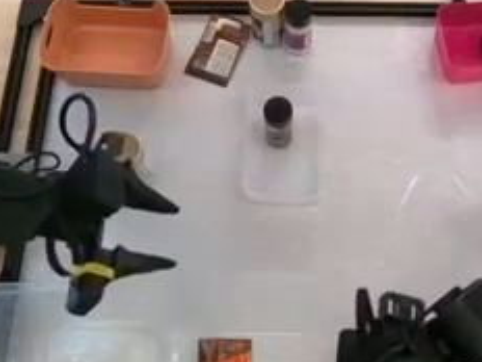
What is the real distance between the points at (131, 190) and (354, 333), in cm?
29.1
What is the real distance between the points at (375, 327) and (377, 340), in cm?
7.0
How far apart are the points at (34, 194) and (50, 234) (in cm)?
9.7
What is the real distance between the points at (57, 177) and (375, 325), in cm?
41.6
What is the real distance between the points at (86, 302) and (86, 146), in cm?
13.8
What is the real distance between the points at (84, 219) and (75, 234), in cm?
3.2
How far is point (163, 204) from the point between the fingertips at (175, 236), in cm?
3.5
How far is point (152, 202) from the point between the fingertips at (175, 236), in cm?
4.2
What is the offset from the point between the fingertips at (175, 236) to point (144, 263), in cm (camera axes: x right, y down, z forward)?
-2.3, 1.8, -4.7
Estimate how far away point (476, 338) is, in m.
0.597
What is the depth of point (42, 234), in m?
0.615
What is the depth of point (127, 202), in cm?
69.9
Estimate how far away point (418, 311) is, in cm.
79.0
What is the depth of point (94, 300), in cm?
58.3
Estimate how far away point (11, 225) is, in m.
0.524
